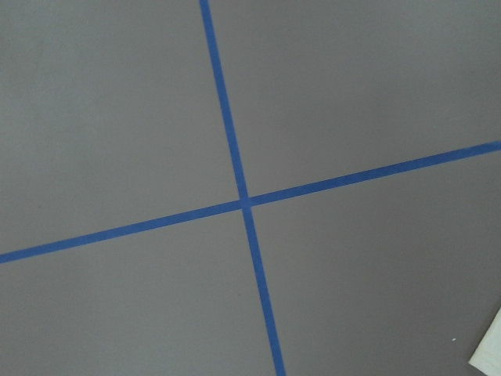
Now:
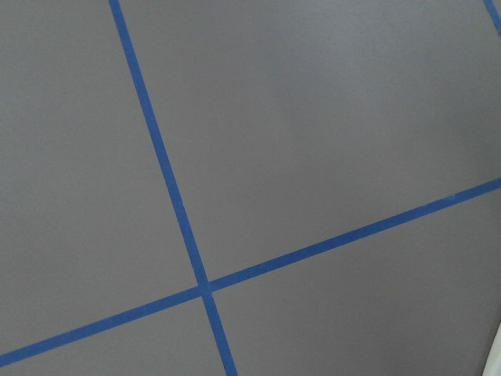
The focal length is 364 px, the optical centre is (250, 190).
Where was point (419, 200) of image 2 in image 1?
[462, 142]
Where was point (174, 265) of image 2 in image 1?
[220, 180]
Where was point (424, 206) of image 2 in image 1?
[467, 148]
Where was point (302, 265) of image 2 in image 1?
[336, 192]
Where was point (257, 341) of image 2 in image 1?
[287, 254]
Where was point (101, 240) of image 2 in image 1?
[160, 152]
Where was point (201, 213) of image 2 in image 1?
[248, 136]
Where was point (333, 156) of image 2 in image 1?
[380, 92]
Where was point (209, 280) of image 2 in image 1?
[249, 195]
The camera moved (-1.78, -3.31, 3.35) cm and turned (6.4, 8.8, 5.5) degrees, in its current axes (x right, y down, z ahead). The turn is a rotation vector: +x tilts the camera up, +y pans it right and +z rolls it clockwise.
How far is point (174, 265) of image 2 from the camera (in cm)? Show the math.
Same point in image 1: (220, 180)
Lens distortion: small
With the camera's turn undone = (220, 180) rotated by (-6.4, -8.8, -5.5) degrees = (163, 227)
Parallax in y = 227 - 265 = -38 px
Pixels from centre = 227 - 190 = 37 px
Depth = (focal length × move down - pixels from centre × move ahead) / parallax = (364 × (-3.31) - 37 × 3.35) / (-38) = (-1204.84 - 123.95) / (-38) = -1328.79 / (-38) = 35.0 cm
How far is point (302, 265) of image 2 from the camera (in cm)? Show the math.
Same point in image 1: (336, 192)
Lens distortion: small
With the camera's turn undone = (336, 192) rotated by (-6.4, -8.8, -5.5) degrees = (281, 227)
Parallax in y = 227 - 265 = -38 px
Pixels from centre = 227 - 190 = 37 px
Depth = (focal length × move down - pixels from centre × move ahead) / parallax = (364 × (-3.31) - 37 × 3.35) / (-38) = (-1204.84 - 123.95) / (-38) = -1328.79 / (-38) = 35.0 cm
